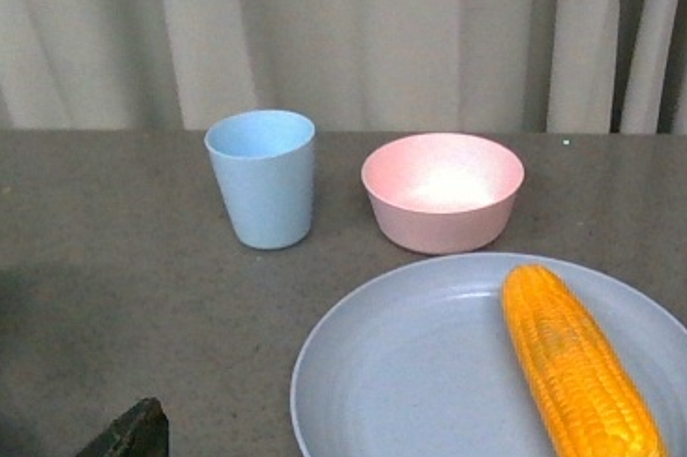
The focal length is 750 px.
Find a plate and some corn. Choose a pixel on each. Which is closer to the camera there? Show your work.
Plate: pixel (418, 426), depth ≈ 40.0 cm
Corn: pixel (609, 446), depth ≈ 33.2 cm
Comparison: 33.2 < 40.0
Answer: corn
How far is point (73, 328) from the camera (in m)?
0.480
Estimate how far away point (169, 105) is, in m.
0.750
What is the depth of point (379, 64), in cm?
68.7
